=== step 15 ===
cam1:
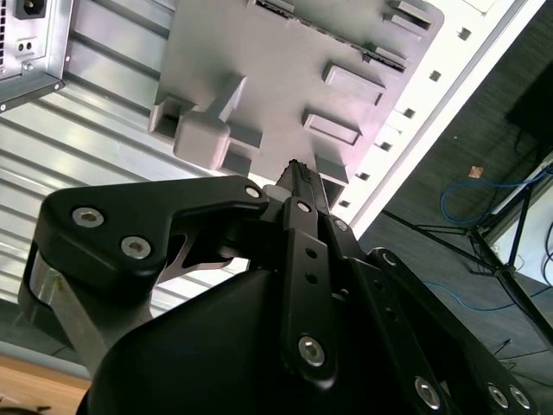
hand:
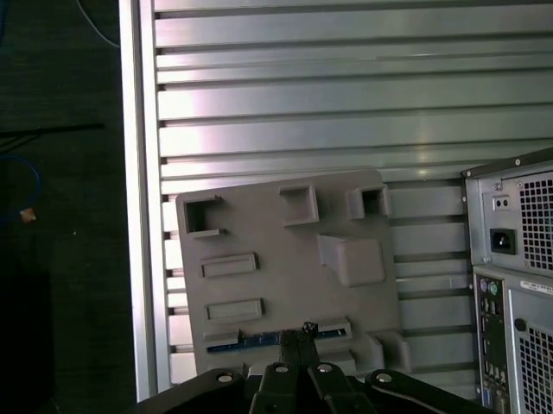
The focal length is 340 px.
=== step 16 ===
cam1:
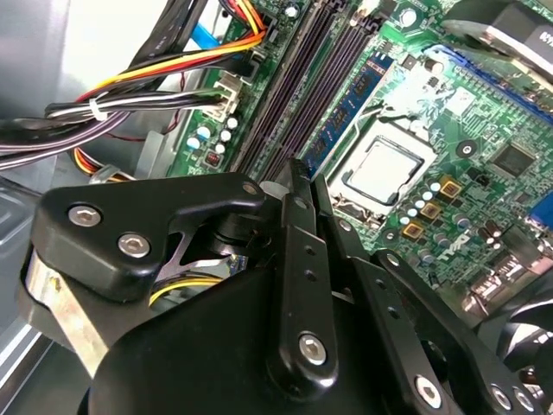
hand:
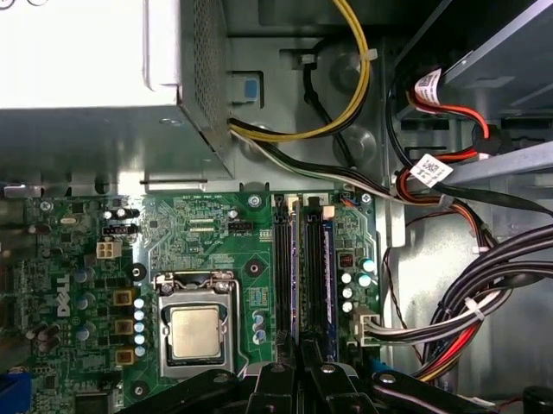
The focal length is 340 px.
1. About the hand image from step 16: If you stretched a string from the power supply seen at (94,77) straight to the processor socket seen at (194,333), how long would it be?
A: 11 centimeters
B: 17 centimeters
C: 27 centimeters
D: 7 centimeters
B
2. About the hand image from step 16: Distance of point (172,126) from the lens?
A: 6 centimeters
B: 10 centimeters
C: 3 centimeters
B
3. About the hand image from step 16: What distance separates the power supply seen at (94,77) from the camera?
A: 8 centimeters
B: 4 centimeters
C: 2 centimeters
A
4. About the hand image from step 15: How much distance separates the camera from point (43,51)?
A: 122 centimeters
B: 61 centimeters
A
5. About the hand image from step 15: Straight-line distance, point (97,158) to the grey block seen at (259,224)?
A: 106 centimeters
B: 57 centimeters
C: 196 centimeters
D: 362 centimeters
A
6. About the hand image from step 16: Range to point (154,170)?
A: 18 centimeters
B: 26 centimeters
A
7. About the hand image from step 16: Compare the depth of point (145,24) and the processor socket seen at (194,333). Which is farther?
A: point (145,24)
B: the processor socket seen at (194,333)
B
